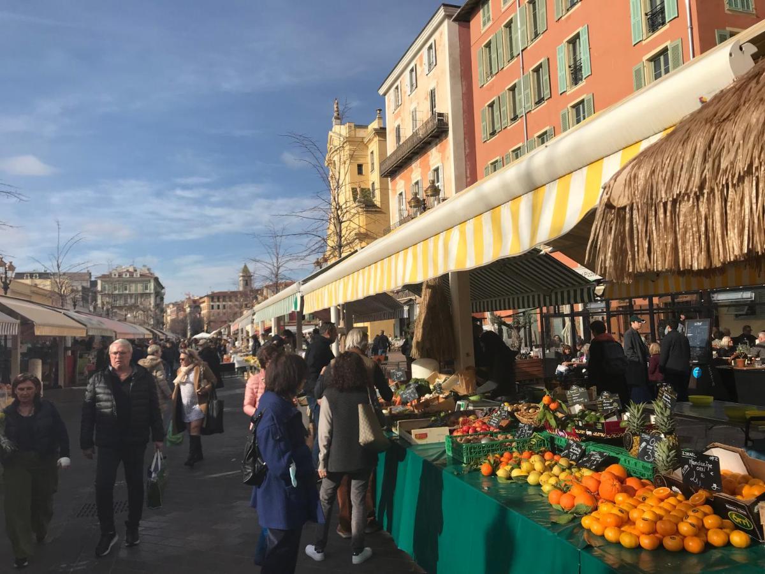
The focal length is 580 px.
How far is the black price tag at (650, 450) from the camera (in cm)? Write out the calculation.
Edge pixels: (655, 432), (646, 462)
Actual size ≈ 17.0 cm
Size in pixels = sqrt((655 - 646)^2 + (462 - 432)^2) = 31 px
Depth = focal length * actual size / size in pixels = 580 * 17.0 / 31 = 318.1 cm
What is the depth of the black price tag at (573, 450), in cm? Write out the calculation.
Edge pixels: (579, 442), (569, 460)
Actual size ≈ 12.9 cm
Size in pixels = sqrt((579 - 569)^2 + (460 - 442)^2) = 21 px
Depth = focal length * actual size / size in pixels = 580 * 12.9 / 21 = 356.3 cm
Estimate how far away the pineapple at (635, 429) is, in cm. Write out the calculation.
Edge pixels: (636, 403), (635, 456)
Actual size ≈ 33.5 cm
Size in pixels = sqrt((636 - 635)^2 + (456 - 403)^2) = 53 px
Depth = focal length * actual size / size in pixels = 580 * 33.5 / 53 = 366.6 cm
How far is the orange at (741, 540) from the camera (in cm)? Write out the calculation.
Edge pixels: (729, 538), (751, 538)
Actual size ≈ 9.0 cm
Size in pixels = 751 - 729 = 22 px
Depth = focal length * actual size / size in pixels = 580 * 9.0 / 22 = 237.3 cm
